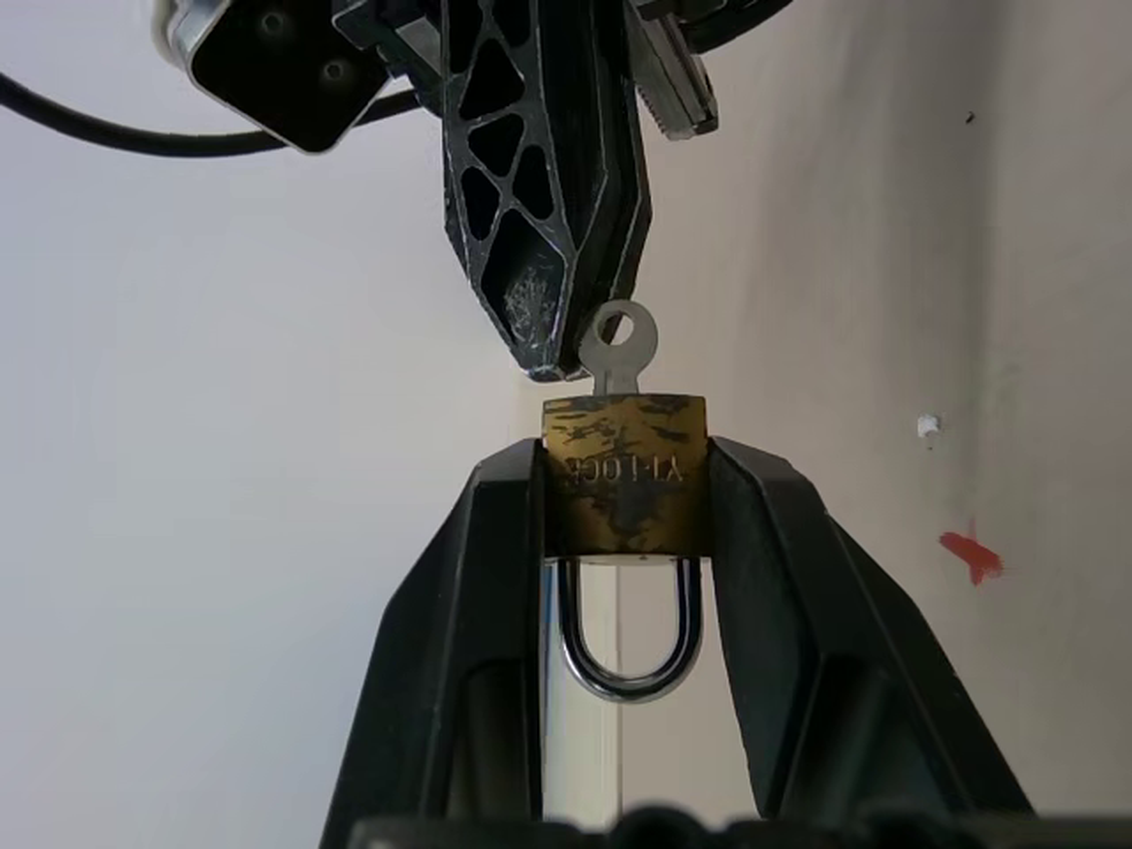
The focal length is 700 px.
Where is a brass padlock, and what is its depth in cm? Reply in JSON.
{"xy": [627, 451], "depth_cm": 9.1}
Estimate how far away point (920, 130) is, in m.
0.17
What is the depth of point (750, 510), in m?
0.08
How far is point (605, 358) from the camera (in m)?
0.10
